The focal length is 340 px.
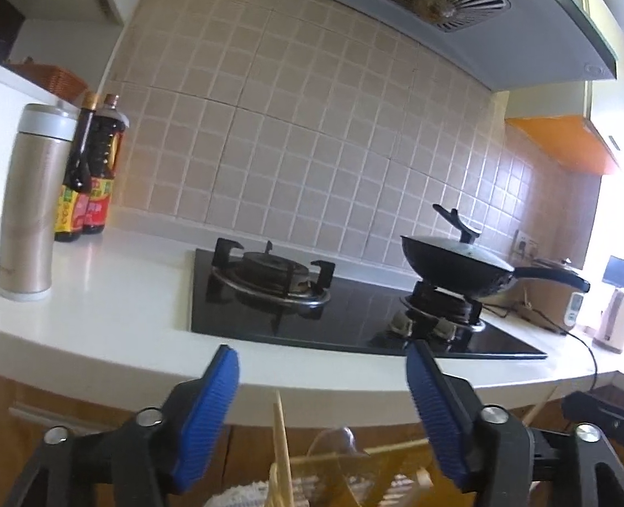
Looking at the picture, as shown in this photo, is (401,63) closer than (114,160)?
No

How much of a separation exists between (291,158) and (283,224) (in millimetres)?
172

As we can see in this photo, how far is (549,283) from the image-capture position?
3.260 ft

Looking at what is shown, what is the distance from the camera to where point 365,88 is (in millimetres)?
863

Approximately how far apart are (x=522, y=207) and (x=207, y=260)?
45.78 inches

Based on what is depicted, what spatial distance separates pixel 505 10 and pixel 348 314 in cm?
83.5

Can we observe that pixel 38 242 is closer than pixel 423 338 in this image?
Yes

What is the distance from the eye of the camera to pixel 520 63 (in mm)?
765

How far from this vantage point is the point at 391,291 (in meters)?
0.86

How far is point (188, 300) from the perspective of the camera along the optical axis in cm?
42.8

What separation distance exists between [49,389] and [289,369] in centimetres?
24.2

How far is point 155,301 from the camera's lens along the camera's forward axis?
393 mm

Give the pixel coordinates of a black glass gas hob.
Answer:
(352,308)

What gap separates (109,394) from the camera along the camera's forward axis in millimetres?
242

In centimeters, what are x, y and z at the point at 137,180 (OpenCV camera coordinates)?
(-42.4, -18.0, 73.7)

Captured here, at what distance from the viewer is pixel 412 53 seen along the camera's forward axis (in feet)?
2.88

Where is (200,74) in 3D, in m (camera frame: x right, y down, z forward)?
(-0.277, -0.443, 0.726)
